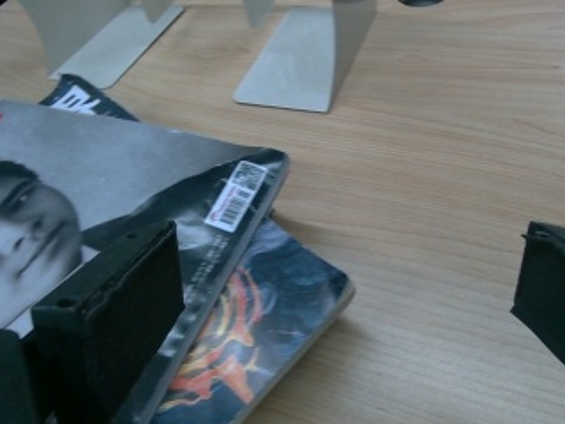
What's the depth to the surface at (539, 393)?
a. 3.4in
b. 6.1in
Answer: b
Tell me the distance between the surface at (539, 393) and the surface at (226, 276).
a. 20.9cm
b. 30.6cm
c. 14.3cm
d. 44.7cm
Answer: c
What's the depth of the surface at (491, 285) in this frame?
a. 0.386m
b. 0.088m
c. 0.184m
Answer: c
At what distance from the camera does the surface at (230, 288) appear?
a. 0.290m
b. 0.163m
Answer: b
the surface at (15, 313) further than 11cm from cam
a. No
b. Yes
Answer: b
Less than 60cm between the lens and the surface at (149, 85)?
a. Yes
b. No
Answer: a
